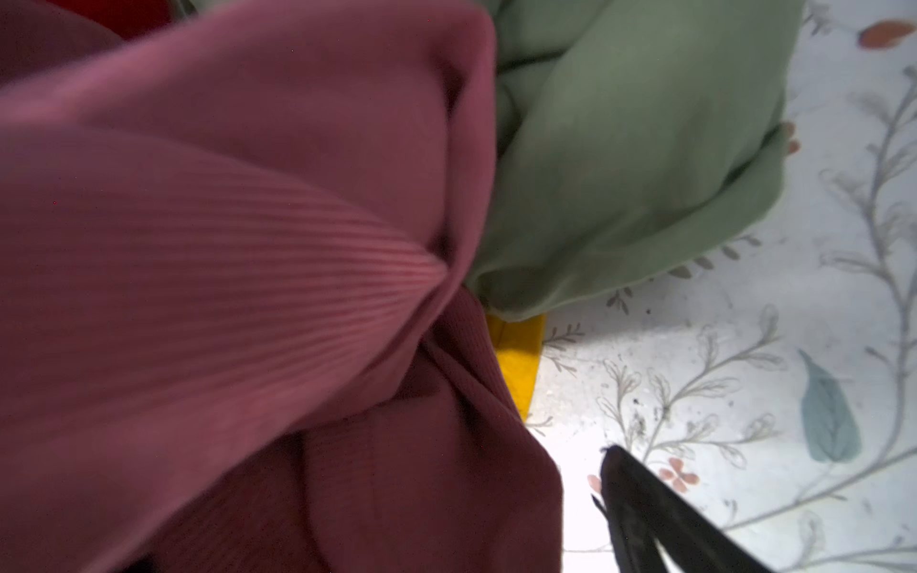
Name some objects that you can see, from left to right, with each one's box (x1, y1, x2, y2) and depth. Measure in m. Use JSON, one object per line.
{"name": "sage green cloth", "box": [466, 0, 803, 321], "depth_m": 0.098}
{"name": "yellow cloth", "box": [487, 314, 546, 420], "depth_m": 0.158}

